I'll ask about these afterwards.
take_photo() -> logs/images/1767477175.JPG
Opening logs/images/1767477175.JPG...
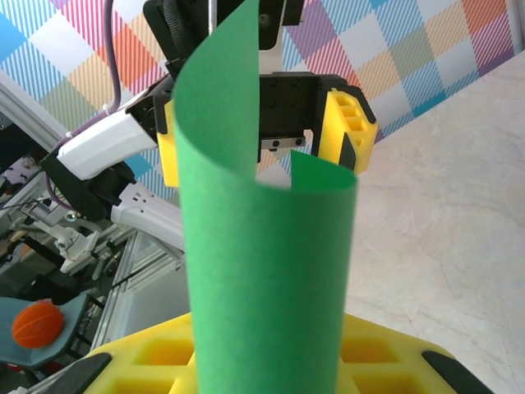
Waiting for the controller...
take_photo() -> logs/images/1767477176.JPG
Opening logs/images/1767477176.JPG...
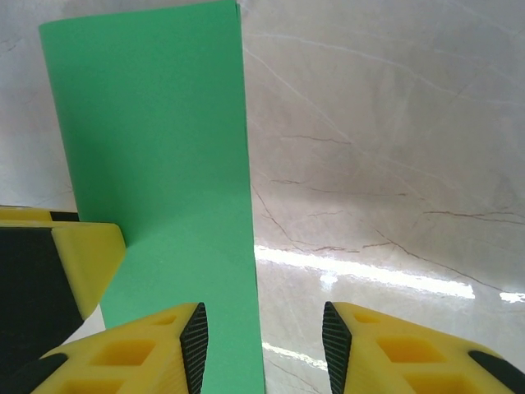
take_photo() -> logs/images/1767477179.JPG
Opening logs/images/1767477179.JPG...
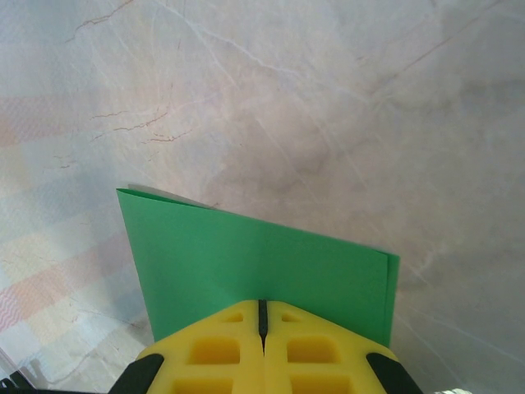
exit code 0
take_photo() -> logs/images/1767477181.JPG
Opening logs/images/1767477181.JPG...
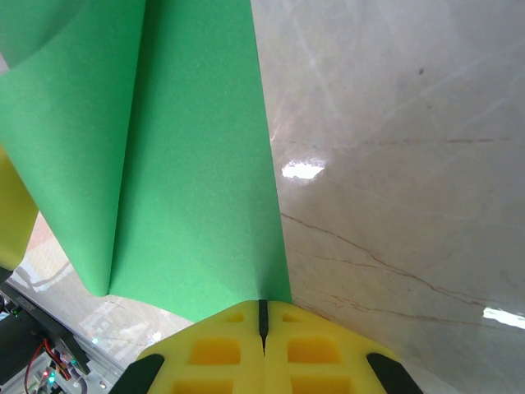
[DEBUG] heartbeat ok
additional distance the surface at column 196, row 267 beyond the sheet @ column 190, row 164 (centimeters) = 2.5
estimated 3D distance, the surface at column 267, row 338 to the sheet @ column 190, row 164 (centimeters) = 4.3
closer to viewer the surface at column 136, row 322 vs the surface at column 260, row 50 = surface at column 260, row 50
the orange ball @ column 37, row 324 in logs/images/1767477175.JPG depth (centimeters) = 170.4
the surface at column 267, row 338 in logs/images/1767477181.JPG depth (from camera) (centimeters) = 6.9
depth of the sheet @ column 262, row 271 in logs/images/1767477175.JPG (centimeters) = 4.2
